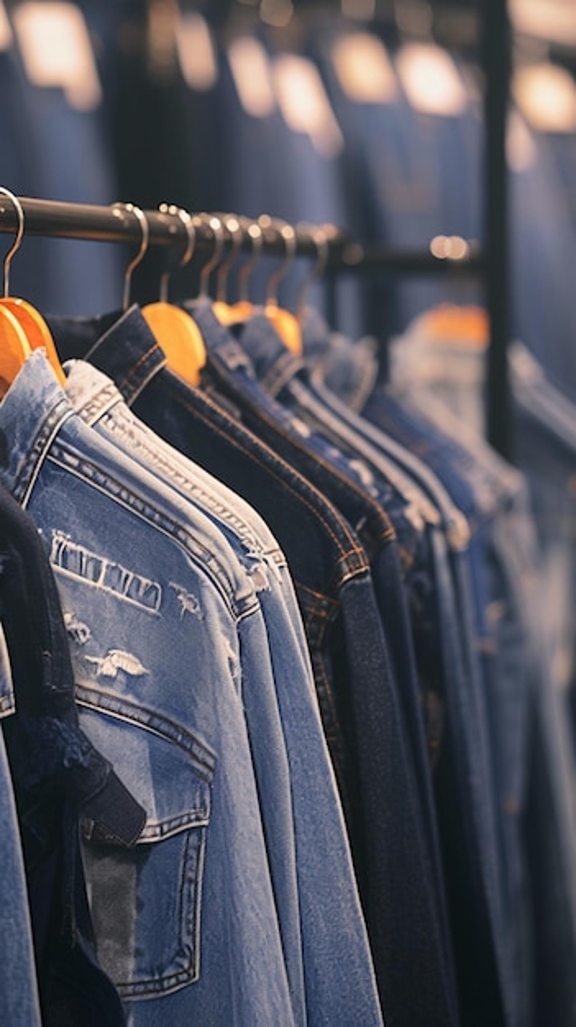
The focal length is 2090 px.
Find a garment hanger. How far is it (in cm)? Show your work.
Position in the image: (176, 317)
Edges: (171, 204), (189, 384)
Span in the image = √((189 - 171)² + (384 - 204)²) = 181 px
Actual span ≈ 13.0 cm
Depth = focal length · actual span / span in the image = 2090 · 13.0 / 181 = 150.1 cm
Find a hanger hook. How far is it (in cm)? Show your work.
Position in the image: (141, 246)
Edges: (127, 309), (135, 205)
Span in the image = √((135 - 127)² + (309 - 205)²) = 104 px
Actual span ≈ 7.1 cm
Depth = focal length · actual span / span in the image = 2090 · 7.1 / 104 = 142.7 cm
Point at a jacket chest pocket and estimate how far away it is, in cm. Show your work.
Position in the image: (156, 862)
Edges: (143, 711), (150, 996)
Span in the image = √((150 - 143)² + (996 - 711)²) = 285 px
Actual span ≈ 17.6 cm
Depth = focal length · actual span / span in the image = 2090 · 17.6 / 285 = 129.1 cm
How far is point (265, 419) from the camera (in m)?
1.468
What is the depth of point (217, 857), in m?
1.294
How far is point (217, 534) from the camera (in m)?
1.301
